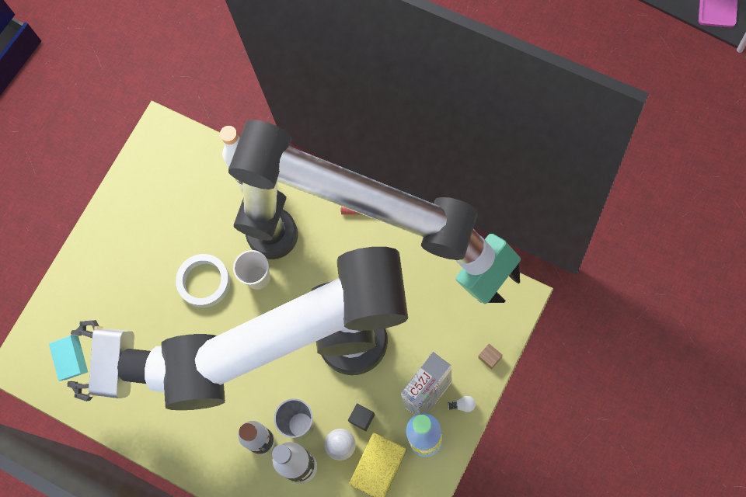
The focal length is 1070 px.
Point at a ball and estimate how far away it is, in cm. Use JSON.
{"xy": [339, 444], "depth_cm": 192.2}
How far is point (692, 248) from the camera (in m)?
2.92
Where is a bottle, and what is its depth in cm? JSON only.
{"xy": [294, 462], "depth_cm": 180.0}
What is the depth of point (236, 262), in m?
2.02
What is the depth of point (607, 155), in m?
2.12
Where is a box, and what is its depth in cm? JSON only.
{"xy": [427, 385], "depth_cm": 182.3}
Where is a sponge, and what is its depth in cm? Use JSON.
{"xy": [378, 466], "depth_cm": 192.9}
